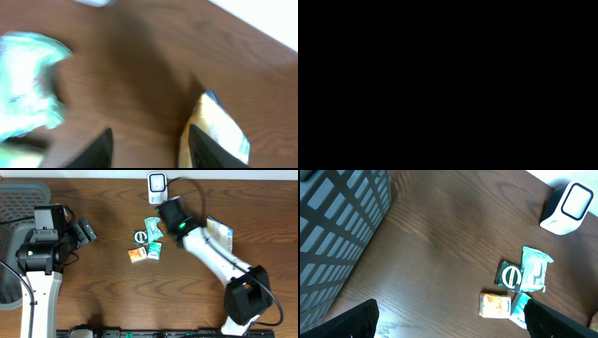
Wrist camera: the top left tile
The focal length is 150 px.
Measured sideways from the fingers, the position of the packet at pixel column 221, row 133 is 12.4 cm to the right.
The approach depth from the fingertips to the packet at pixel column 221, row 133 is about 12.5 cm.
